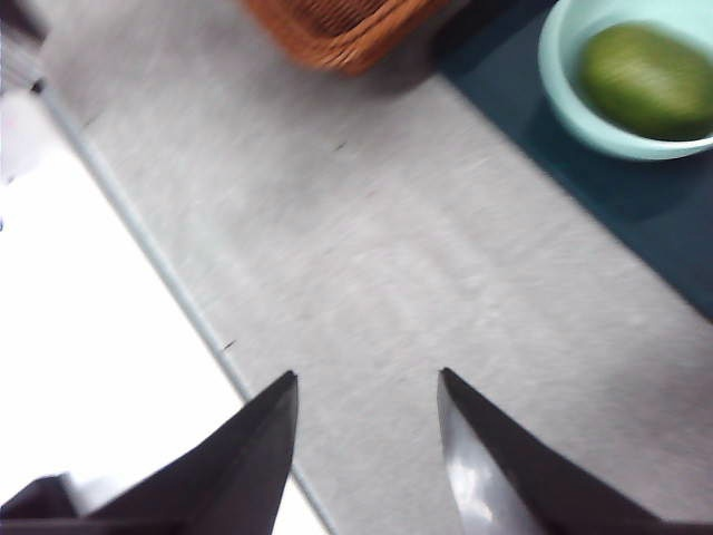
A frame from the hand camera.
- nearer of the spot at pixel (552, 516) and the bowl at (568, 84): The spot at pixel (552, 516)
- the spot at pixel (242, 110) to the olive-green avocado at (643, 78) depth separation: 10.6cm
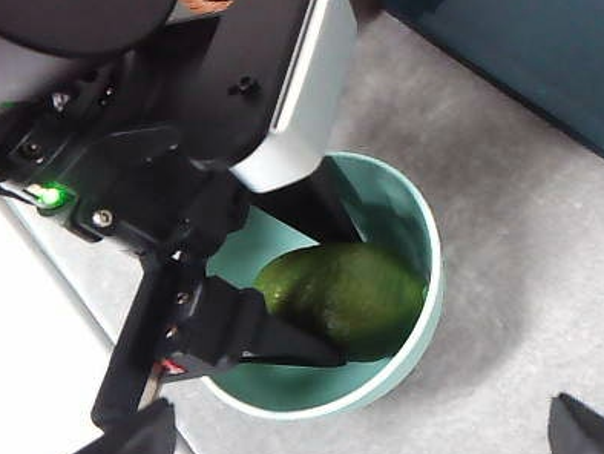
- nearer of the spot at pixel (299, 387) and the spot at pixel (115, 281): The spot at pixel (299, 387)
- the spot at pixel (434, 396) to the spot at pixel (293, 16) depth separation: 12.3cm
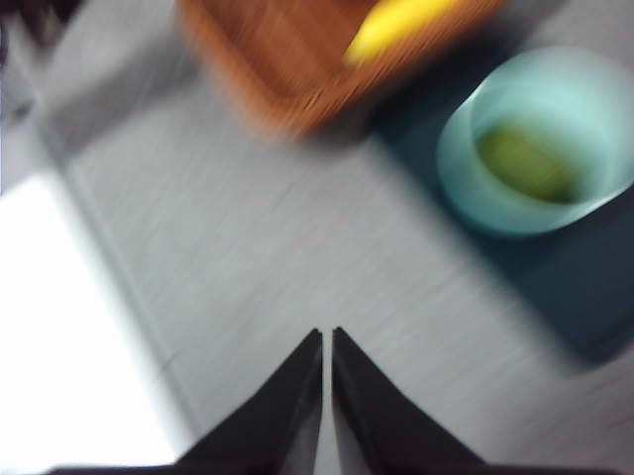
- nearer of the spot at pixel (426, 88) and the avocado at (526, 162): The avocado at (526, 162)
